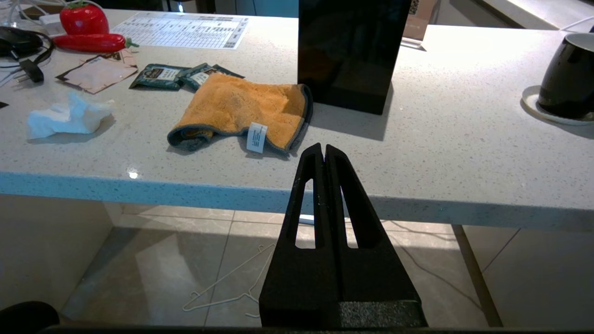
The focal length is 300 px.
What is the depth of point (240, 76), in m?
0.53
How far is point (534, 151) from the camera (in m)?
0.40
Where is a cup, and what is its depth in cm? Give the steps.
Position in the image: (569, 77)
Opposite edges: (565, 36), (565, 117)
Span in pixels = 117 - 36 = 81 px
Physical span: about 11.4 cm
Depth = focal length * physical span / span in pixels = 300 * 11.4 / 81 = 42.2 cm
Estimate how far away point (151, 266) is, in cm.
115.0
